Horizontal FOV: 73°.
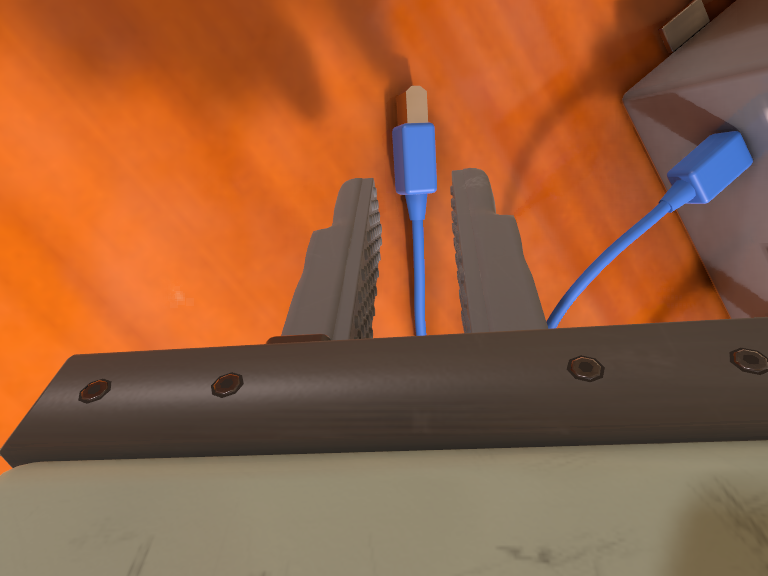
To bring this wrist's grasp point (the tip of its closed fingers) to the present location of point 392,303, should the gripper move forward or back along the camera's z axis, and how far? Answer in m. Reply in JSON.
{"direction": "forward", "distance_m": 0.055}

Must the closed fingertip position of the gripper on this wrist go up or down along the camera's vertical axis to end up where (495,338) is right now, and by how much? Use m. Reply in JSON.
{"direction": "down", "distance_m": 0.034}

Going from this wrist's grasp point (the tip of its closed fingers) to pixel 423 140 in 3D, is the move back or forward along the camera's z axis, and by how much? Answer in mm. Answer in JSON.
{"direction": "forward", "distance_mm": 30}

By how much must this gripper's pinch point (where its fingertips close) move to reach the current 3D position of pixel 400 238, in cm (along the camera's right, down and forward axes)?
(-0.3, 0.6, 5.0)

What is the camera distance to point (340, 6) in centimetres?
18.9

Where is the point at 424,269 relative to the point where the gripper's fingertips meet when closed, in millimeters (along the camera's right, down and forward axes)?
(7, 19, 48)

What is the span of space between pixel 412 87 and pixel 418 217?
4.7 centimetres

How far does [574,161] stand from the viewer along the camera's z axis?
22.8 centimetres

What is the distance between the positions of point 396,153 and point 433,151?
0.048 feet

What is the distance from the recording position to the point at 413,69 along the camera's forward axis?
0.659 ft

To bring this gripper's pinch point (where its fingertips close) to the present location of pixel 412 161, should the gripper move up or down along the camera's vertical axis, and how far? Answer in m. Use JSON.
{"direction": "up", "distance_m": 0.020}

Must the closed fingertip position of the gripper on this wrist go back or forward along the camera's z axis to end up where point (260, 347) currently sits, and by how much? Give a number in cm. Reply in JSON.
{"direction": "back", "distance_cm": 8.0}

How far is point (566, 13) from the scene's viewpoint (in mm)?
215

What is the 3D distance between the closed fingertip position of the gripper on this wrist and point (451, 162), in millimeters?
59

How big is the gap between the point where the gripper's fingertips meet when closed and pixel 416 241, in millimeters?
44

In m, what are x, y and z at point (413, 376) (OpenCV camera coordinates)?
(0.004, 0.012, 0.072)

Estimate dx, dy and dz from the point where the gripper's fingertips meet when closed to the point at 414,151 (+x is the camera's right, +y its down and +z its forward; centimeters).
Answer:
(0.2, -2.4, 3.0)

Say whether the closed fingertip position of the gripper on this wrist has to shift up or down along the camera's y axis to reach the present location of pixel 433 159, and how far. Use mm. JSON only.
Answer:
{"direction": "up", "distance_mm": 22}

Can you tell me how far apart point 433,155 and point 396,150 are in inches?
0.59

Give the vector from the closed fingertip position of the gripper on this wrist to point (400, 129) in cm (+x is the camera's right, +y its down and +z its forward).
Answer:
(-0.4, -3.2, 3.0)
